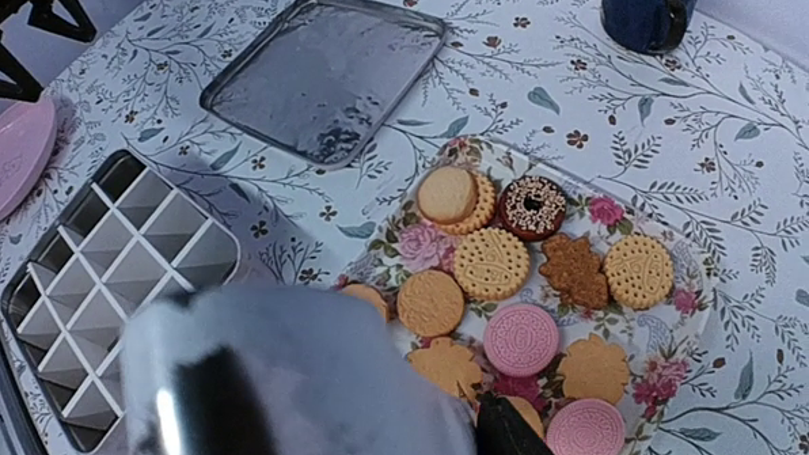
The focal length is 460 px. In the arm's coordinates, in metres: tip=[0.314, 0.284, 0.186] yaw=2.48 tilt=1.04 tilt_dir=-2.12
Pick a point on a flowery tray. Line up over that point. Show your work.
Flowery tray: pixel (660, 336)
Where the gripper would land: (443, 442)
Gap right in the image ~ 0.139 m
Gap up in the image ~ 0.043 m
Image right, in the arm's axes = (cos(yaw), sin(yaw)) = (cos(2.48), sin(2.48)) = (-0.789, 0.614)
Image up, in the arm's axes = (-sin(yaw), cos(yaw)) = (-0.614, -0.789)
Move = gap right * image right + gap up * image up = 0.139 * (-0.789, 0.614) + 0.043 * (-0.614, -0.789) = (-0.136, 0.051) m
New position = tip + move = (0.314, 0.284) + (-0.136, 0.051) = (0.178, 0.335) m
Length of the move = sqrt((-0.136)**2 + 0.051**2) = 0.145 m
Lined up already (within 0.02 m)? 0.145 >= 0.02, so no
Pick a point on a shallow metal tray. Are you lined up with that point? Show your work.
Shallow metal tray: pixel (318, 82)
Where the gripper would land: (443, 442)
Gap right in the image ~ -0.085 m
Gap up in the image ~ 0.294 m
Image right, in the arm's axes = (cos(yaw), sin(yaw)) = (cos(2.48), sin(2.48)) = (-0.789, 0.614)
Image up, in the arm's axes = (-sin(yaw), cos(yaw)) = (-0.614, -0.789)
Move = gap right * image right + gap up * image up = -0.085 * (-0.789, 0.614) + 0.294 * (-0.614, -0.789) = (-0.113, -0.284) m
New position = tip + move = (0.314, 0.284) + (-0.113, -0.284) = (0.201, 0.000) m
Length of the move = sqrt((-0.113)**2 + (-0.284)**2) = 0.306 m
Lined up (within 0.02 m)? 0.306 >= 0.02, so no
